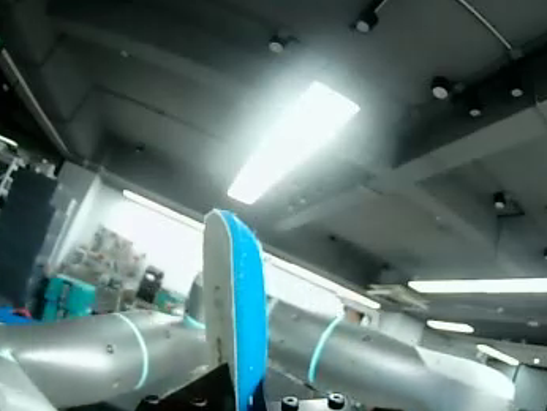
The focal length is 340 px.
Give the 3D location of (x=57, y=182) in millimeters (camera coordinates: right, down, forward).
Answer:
(-1124, -158, 1494)

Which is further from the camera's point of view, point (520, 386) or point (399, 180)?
point (520, 386)

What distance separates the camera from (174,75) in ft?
11.76

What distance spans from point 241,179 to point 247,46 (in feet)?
4.49

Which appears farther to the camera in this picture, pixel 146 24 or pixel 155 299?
pixel 155 299

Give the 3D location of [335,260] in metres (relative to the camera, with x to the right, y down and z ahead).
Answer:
(1.205, 1.027, 6.275)

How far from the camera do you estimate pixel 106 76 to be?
397.7 centimetres

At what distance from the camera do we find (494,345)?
570.2 cm

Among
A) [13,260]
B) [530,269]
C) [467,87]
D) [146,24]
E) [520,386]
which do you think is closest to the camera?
[13,260]

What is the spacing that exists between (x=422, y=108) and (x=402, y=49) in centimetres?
66.0

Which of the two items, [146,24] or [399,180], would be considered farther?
[399,180]

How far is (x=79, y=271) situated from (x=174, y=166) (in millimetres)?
2831

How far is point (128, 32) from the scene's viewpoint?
262.4cm

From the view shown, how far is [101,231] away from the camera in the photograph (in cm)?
604.6

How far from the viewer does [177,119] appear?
4.56 m

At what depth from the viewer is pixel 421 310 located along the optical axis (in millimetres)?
6443

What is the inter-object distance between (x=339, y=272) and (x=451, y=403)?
6.15m

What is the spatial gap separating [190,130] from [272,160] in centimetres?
243.2

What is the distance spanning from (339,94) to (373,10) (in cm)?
85.6

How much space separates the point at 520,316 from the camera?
4673 mm

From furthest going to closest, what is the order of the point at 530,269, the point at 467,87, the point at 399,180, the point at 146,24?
1. the point at 530,269
2. the point at 399,180
3. the point at 146,24
4. the point at 467,87

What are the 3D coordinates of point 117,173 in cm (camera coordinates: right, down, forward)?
(-302.6, -71.0, 605.1)

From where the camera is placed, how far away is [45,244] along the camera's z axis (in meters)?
1.46
